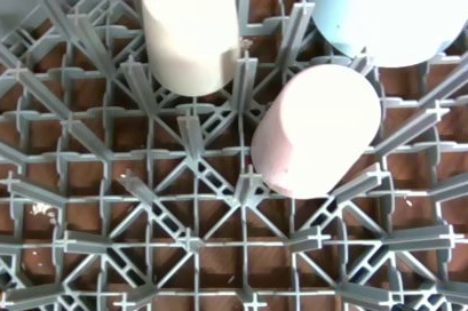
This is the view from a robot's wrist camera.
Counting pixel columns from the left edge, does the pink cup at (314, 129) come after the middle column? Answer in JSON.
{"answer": "yes"}
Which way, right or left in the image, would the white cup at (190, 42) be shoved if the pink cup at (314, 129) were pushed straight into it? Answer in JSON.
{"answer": "left"}
